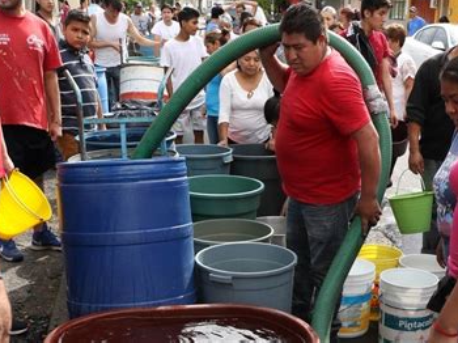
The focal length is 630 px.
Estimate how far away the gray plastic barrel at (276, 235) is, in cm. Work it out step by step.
Endpoints: (281, 215), (281, 246)
True size ≈ 20.3 cm
Size in the image = 246 − 215 = 31 px
Distance from the camera = focal length × true size ÷ size in the image = 630 × 20.3 ÷ 31 = 412.5 cm
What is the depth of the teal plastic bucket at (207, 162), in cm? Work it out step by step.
Endpoints: (177, 152), (232, 150)
True size ≈ 37.4 cm
Size in the image = √((232 − 177)² + (152 − 150)²) = 55 px
Distance from the camera = focal length × true size ÷ size in the image = 630 × 37.4 ÷ 55 = 428.4 cm
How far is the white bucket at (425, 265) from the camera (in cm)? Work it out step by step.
Endpoints: (399, 258), (445, 272)
True size ≈ 29.8 cm
Size in the image = √((445 − 399)² + (272 − 258)²) = 48 px
Distance from the camera = focal length × true size ÷ size in the image = 630 × 29.8 ÷ 48 = 391.1 cm
